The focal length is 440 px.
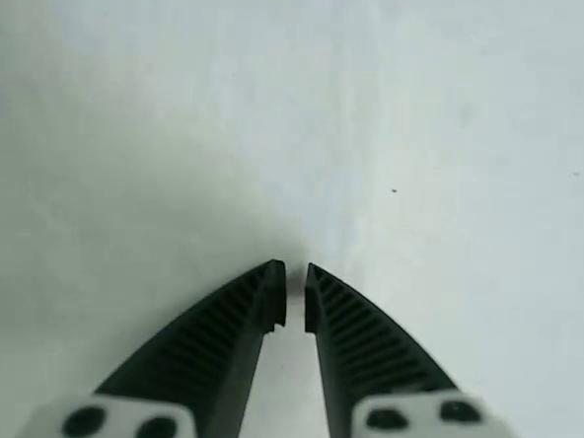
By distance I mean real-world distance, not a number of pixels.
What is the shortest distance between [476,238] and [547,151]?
3.1 cm

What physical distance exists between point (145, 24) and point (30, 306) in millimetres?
75

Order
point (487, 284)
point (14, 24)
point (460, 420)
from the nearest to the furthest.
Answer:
point (460, 420) < point (14, 24) < point (487, 284)

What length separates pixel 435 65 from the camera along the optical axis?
115 millimetres

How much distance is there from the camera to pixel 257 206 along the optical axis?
116 millimetres

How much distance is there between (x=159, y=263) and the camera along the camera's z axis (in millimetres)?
116

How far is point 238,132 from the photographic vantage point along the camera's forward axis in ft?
0.369

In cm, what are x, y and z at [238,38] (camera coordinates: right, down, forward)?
(-1.3, -4.4, 10.9)

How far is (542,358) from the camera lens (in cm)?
13.3

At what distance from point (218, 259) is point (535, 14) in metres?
0.106

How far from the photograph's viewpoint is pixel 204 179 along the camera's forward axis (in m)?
0.113

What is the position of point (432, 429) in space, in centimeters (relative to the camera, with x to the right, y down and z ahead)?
(2.2, 3.4, 7.1)

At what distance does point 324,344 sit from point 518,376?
0.073m

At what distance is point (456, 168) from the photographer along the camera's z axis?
120 millimetres

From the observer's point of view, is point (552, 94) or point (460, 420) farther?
point (552, 94)

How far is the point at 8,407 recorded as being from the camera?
0.117m

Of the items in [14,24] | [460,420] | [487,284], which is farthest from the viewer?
[487,284]

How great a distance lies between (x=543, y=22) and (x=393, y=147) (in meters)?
0.053

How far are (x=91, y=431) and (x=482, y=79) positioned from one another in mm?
118

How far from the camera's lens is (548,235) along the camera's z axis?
0.127 m

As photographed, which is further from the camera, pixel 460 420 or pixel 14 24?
pixel 14 24

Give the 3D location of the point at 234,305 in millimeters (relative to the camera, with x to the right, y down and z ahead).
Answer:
(-14, 21, 107)
